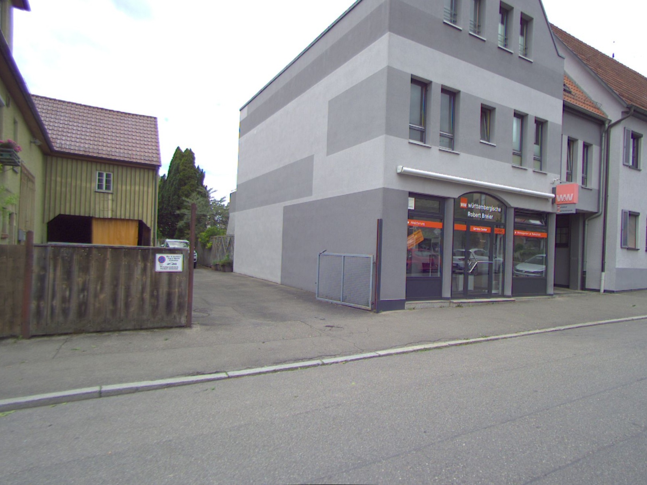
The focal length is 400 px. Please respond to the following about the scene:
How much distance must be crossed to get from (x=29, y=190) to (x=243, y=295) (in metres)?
11.8

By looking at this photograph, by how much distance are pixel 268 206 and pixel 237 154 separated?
527 cm

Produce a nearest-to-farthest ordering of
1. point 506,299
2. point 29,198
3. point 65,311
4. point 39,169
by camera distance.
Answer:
point 65,311 → point 506,299 → point 29,198 → point 39,169

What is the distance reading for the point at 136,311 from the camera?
6962mm

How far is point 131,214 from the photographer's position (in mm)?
21957

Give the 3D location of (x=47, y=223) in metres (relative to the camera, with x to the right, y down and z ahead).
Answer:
(-16.14, -1.07, 23.68)

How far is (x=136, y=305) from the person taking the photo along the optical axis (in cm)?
699

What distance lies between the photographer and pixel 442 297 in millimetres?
10738

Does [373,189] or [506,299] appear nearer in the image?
[373,189]

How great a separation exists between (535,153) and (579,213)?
4.89m

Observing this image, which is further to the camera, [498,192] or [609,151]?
[609,151]

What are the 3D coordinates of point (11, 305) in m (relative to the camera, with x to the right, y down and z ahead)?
(-4.72, 0.92, 6.11)

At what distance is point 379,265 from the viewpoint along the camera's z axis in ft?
31.7

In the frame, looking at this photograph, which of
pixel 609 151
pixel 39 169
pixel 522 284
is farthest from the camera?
pixel 39 169

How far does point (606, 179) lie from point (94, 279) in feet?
57.6

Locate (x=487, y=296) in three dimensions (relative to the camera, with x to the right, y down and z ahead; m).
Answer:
(4.76, 1.51, 11.47)

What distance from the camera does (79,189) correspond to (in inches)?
818

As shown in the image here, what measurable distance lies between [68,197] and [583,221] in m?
24.0

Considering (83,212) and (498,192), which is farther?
(83,212)

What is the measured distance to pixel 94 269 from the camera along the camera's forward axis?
6676 mm

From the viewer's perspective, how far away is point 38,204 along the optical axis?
63.1 ft

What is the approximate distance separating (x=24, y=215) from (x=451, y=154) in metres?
16.0

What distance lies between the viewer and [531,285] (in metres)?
13.0
